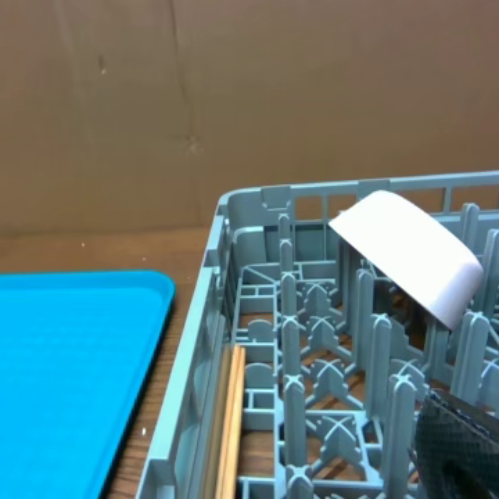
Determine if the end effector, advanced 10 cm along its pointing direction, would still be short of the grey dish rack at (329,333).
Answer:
Yes
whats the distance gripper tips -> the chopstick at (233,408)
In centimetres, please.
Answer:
21.7 cm
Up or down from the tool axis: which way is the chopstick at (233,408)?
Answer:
Down
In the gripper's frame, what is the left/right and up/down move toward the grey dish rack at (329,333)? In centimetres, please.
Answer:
Right: 10.2 cm / down: 13.9 cm
